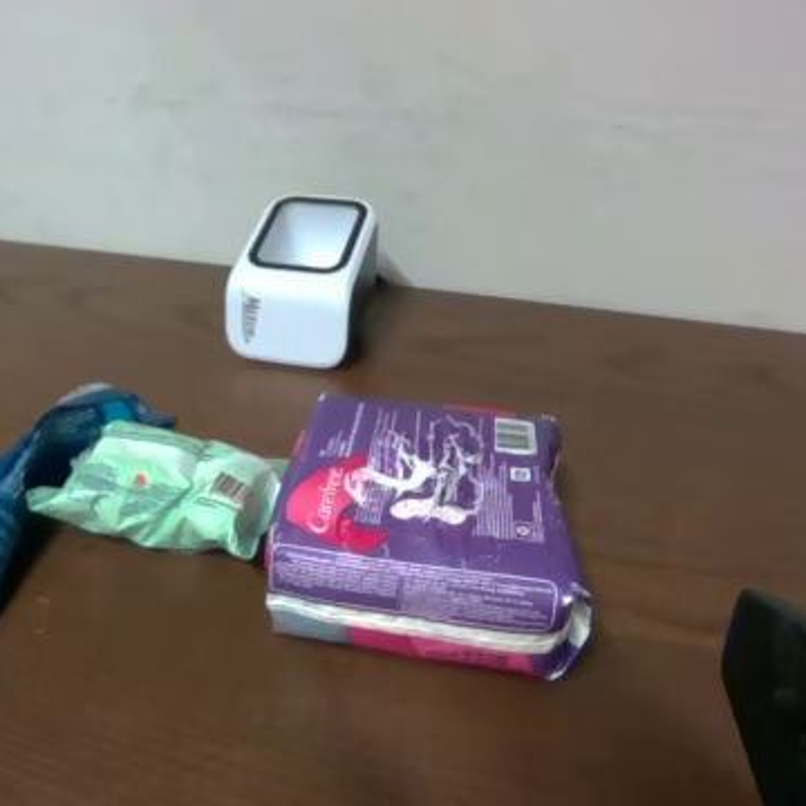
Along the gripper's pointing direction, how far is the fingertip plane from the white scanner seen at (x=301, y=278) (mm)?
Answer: around 395mm
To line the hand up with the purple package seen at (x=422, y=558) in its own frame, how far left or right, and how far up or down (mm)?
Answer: right by 27mm; down by 95mm
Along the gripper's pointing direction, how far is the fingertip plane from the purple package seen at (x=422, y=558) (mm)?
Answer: around 150mm
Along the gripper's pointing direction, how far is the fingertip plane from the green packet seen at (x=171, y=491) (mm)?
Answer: around 218mm
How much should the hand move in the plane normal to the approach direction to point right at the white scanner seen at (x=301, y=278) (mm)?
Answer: left by 33mm; down by 55mm
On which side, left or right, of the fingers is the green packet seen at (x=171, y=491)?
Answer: left
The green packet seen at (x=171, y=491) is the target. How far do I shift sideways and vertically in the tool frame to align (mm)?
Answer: left by 83mm; down by 108mm
